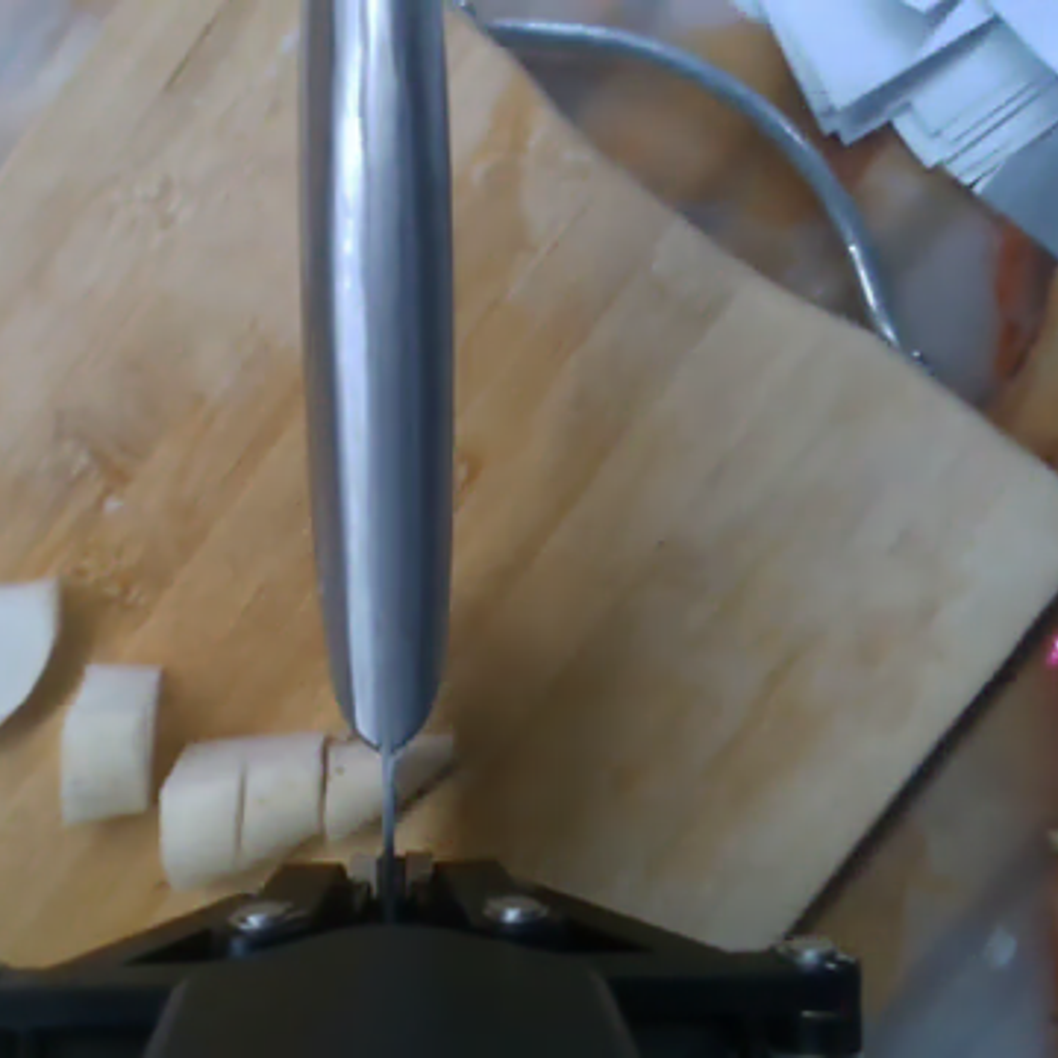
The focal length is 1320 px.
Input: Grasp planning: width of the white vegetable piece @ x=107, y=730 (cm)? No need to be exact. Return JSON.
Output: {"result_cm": 2}
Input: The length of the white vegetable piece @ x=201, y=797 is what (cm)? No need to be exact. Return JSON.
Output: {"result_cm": 3}
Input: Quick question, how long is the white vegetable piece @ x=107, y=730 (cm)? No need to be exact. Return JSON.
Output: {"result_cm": 3}
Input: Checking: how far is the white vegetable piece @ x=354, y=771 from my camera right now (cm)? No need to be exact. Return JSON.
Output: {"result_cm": 28}
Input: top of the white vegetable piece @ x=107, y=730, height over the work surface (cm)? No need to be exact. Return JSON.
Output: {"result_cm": 4}
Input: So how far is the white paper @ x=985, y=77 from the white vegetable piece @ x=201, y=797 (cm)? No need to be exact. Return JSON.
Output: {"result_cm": 23}
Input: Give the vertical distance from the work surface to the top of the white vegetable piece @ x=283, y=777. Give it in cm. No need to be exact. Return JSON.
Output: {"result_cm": 4}
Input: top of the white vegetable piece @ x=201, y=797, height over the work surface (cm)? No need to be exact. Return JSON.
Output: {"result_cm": 5}
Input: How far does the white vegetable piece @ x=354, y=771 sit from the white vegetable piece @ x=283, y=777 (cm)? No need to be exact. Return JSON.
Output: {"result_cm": 2}
